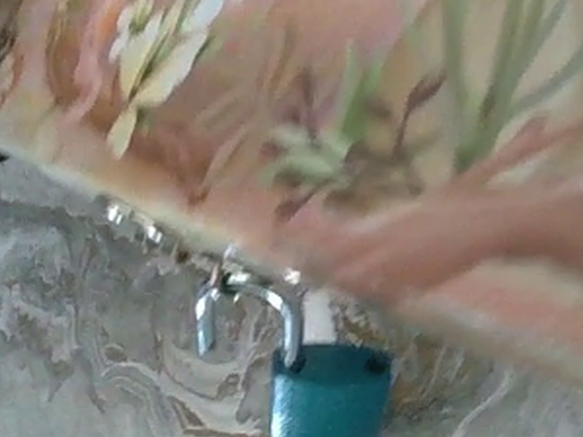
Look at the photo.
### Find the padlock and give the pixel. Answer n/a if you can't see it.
(330,398)

